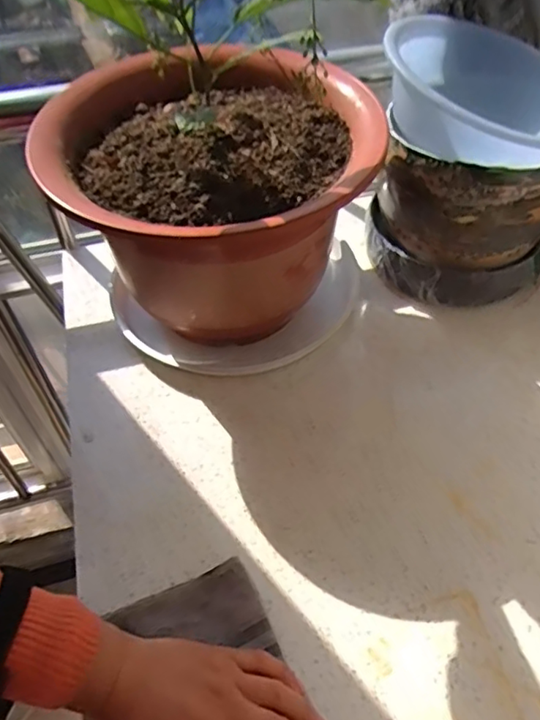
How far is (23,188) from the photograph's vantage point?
2.540 ft

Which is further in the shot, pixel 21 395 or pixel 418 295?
pixel 21 395

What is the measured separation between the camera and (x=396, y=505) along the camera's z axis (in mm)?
532

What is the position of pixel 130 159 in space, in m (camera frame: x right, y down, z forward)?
(-0.127, -0.182, 0.528)

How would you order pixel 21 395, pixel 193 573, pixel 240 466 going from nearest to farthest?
pixel 193 573 → pixel 240 466 → pixel 21 395

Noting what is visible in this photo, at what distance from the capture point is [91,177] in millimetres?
527

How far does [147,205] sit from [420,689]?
1.436ft

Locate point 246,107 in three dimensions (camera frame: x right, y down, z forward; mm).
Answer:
(-23, -255, 579)

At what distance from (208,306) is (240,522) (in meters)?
0.202

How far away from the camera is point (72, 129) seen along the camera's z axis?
55.0 cm

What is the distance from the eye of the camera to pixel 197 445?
0.580 meters

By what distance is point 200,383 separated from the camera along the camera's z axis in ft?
2.048

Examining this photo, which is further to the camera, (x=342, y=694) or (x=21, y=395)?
(x=21, y=395)

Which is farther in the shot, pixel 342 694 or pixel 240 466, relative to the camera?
pixel 240 466

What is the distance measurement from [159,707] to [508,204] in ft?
1.704

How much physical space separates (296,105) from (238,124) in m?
0.087

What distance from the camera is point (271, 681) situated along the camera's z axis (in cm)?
42.7

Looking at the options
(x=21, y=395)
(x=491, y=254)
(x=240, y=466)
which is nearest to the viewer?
(x=240, y=466)

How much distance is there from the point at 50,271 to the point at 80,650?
61.8 cm

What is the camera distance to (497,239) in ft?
1.997

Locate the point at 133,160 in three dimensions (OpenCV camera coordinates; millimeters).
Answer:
(-124, -181, 527)

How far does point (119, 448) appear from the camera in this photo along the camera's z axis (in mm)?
581

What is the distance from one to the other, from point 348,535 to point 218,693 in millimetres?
163
